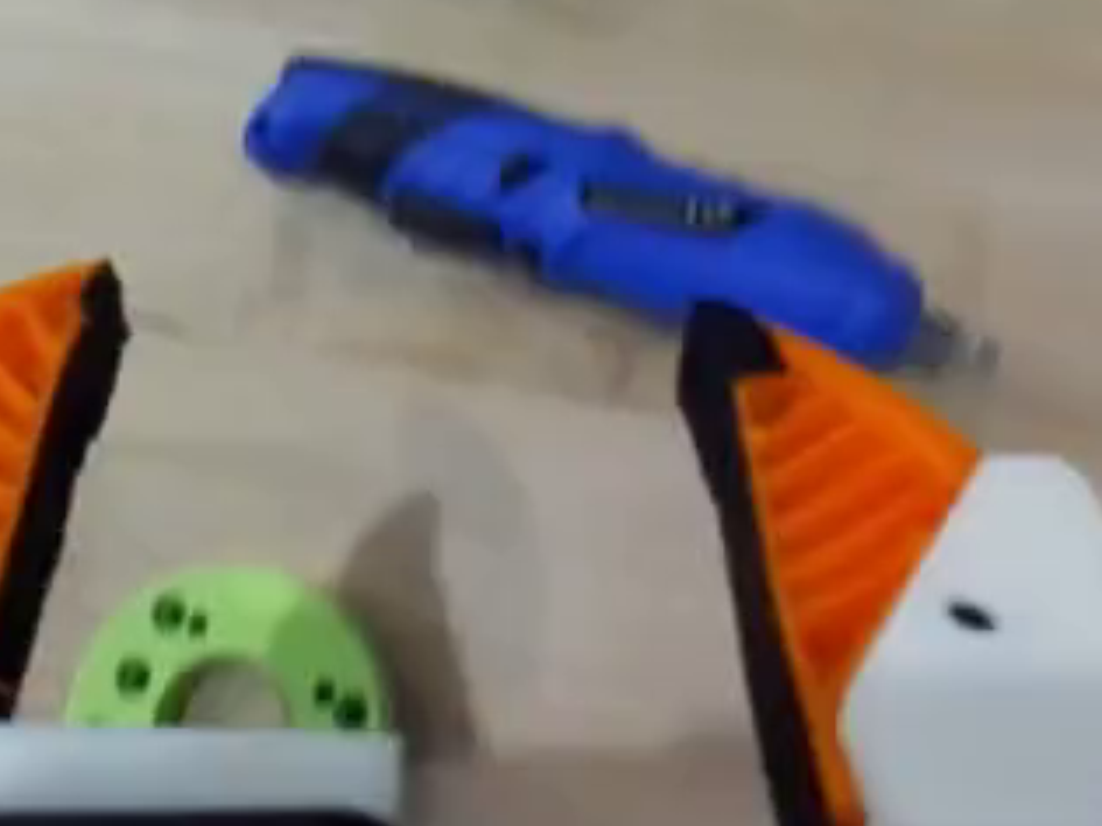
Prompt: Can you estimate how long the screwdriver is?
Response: 0.220 m

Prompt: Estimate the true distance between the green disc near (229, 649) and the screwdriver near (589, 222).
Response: 0.153 m

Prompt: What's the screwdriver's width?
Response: 0.048 m

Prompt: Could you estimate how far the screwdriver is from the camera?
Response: 0.359 m

